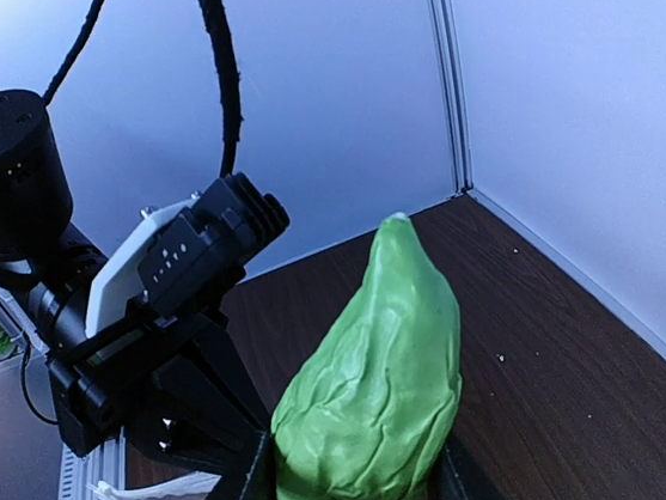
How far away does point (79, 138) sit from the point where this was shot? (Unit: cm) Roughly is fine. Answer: 56 cm.
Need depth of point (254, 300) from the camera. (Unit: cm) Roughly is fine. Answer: I'd say 68 cm.
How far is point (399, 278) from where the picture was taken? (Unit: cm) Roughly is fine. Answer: About 7 cm.
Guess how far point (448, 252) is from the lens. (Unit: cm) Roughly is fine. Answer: 65 cm from the camera.
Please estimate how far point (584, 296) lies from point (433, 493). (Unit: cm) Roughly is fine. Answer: It's about 56 cm.
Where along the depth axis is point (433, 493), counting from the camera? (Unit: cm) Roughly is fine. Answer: Point (433, 493) sits about 6 cm away.
